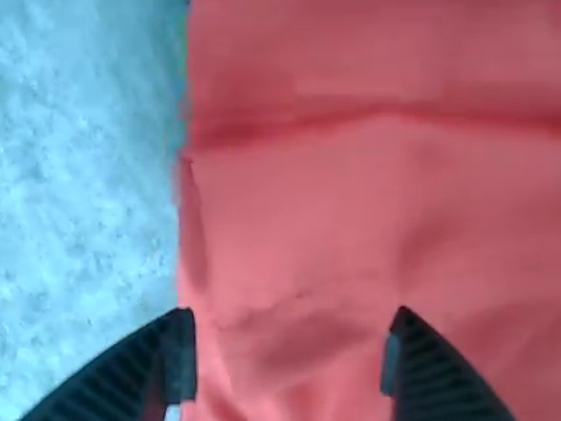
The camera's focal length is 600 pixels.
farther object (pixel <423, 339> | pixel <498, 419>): pixel <423, 339>
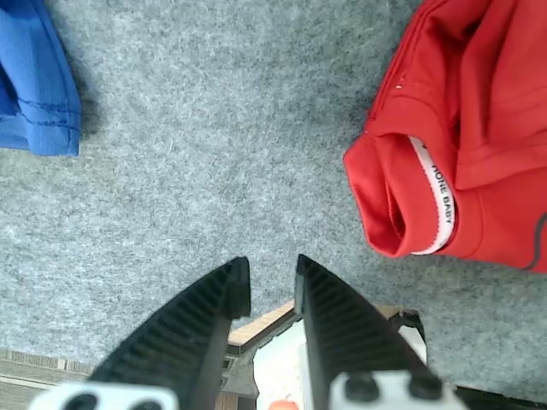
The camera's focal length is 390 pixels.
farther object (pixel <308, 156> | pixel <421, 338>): pixel <421, 338>
